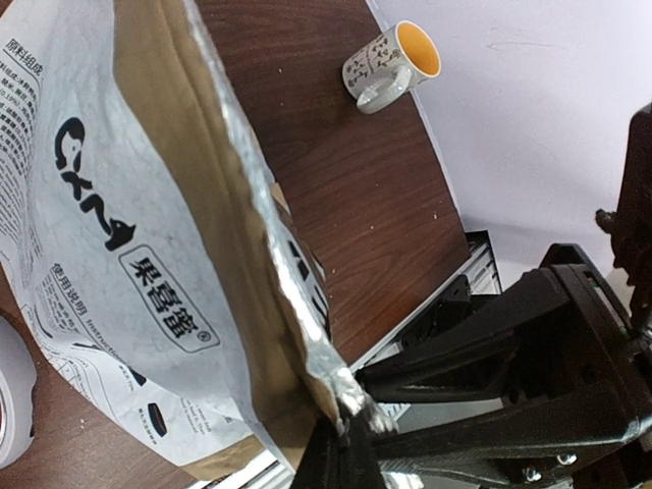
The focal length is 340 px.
Along the optical axis, what's the offset from the surface at (253,240) to the surface at (444,70), in mm?
=> 465 millimeters.
How far away from the viewer does the surface at (442,44) sit, in mm?
=> 515 millimeters.
Give an estimate of the distance between the surface at (174,357) and the surface at (47,214). Measure in mm.
=> 61 millimeters.
Is the surface at (47,214) more than 200 millimeters from where the picture was taken?
=> No.
I'd like the distance from the camera to the surface at (194,149). Measure in mm.
=> 66 millimeters.
Please identify which of the surface at (310,446) and the surface at (174,357) is nearest the camera.
=> The surface at (310,446).
Work out how far the surface at (194,149) is from the surface at (310,446). Measure in mm.
=> 73 millimeters.
